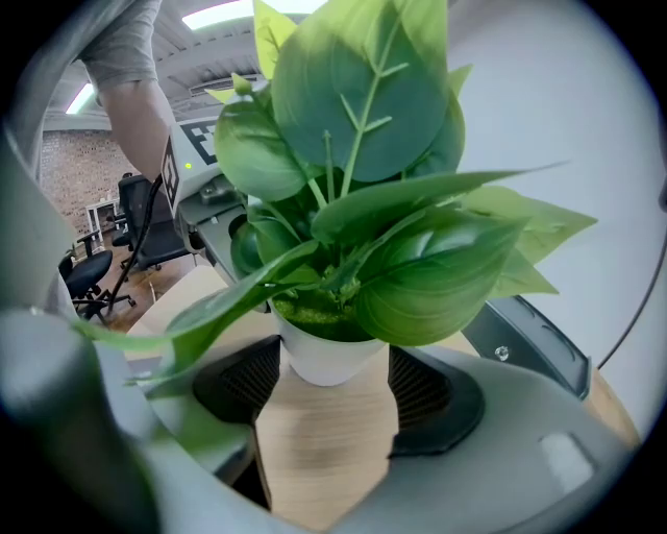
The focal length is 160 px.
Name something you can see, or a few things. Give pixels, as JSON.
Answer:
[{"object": "small white pot", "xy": [327, 350]}]

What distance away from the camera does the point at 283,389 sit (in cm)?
11.8

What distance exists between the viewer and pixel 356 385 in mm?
129

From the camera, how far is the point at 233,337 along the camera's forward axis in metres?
0.153

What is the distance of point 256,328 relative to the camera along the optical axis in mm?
168

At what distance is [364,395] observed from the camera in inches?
4.73
